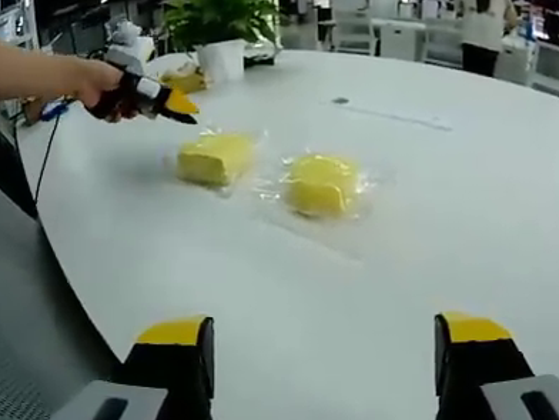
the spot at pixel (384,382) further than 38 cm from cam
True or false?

false

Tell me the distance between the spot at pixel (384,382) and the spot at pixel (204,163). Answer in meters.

0.330 m

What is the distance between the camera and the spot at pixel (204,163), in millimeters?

393 mm

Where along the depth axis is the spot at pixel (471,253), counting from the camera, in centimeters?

25.3 cm

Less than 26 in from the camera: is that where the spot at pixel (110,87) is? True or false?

true

